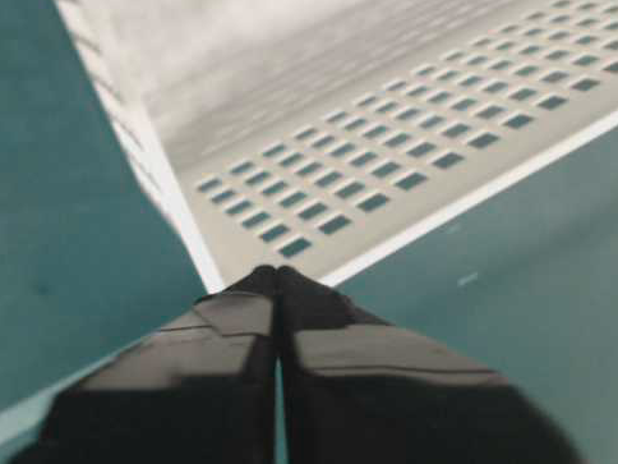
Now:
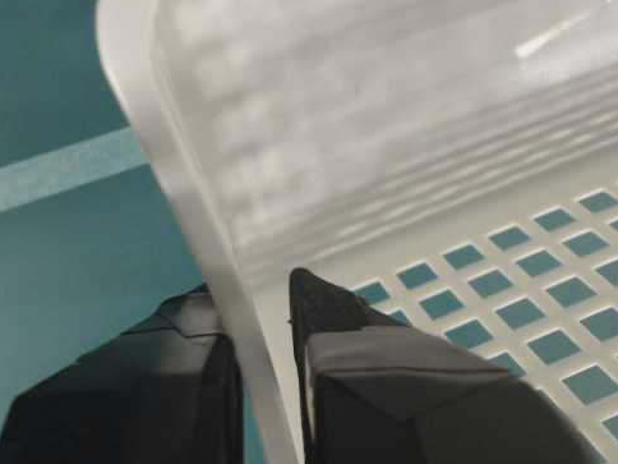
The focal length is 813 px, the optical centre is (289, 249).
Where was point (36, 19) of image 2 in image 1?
[135, 257]
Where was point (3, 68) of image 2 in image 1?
[117, 288]
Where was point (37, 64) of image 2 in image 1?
[137, 283]
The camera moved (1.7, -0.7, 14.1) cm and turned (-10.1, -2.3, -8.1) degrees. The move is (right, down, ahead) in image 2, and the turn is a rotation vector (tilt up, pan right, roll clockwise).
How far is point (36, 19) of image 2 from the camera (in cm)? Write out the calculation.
Same point in image 1: (135, 257)
Lens distortion: small
With the camera's turn undone = (135, 257) rotated by (10.1, 2.3, 8.1) degrees = (177, 93)
Disparity in x = 177 - 36 = 141 px
Pixels from centre = 177 - 289 = -112 px
Depth = (focal length * move right - pixels from centre * move ahead) / disparity = (813 * 1.7 - (-112) * 14.1) / 141 = (1382.1 - (-1579.2)) / 141 = 2961.3 / 141 = 21.0 cm
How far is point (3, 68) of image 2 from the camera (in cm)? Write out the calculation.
Same point in image 1: (117, 288)
Lens distortion: small
With the camera's turn undone = (117, 288) rotated by (10.1, 2.3, 8.1) degrees = (156, 122)
Disparity in x = 156 - 3 = 153 px
Pixels from centre = 156 - 289 = -133 px
Depth = (focal length * move right - pixels from centre * move ahead) / disparity = (813 * 1.7 - (-133) * 14.1) / 153 = (1382.1 - (-1875.3)) / 153 = 3257.4 / 153 = 21.3 cm
